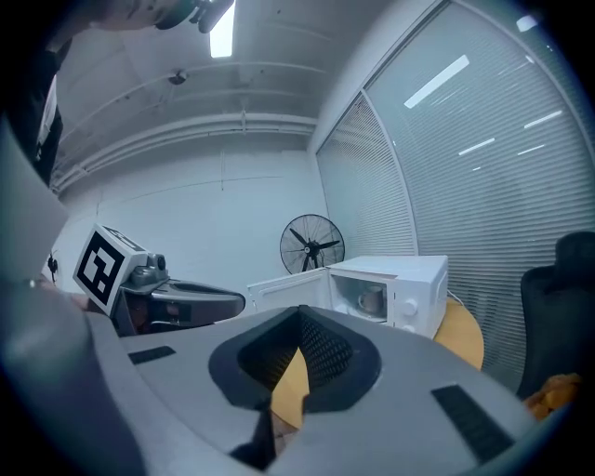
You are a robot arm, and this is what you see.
- distance from camera to the point at column 422, row 307 (cm): 25
- the point at column 254, row 130 vs the cup at column 372, row 298 nearer: cup at column 372, row 298
- camera range to the point at column 300, row 108 (cm): 177
- camera distance difference the point at column 259, row 162 vs the point at column 326, row 140 (cm): 32
- real distance the cup at column 372, row 298 to the point at column 326, row 140 (cm): 177
- the point at column 259, row 162 distance from the point at column 182, row 138 (cm): 109
